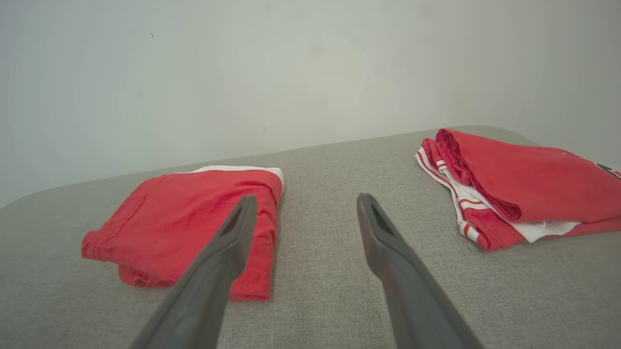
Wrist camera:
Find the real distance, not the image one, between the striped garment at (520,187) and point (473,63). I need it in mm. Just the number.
472

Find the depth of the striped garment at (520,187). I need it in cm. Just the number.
24

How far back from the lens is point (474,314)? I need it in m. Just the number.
0.17

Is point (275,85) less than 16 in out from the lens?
no

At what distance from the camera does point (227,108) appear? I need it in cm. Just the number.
64

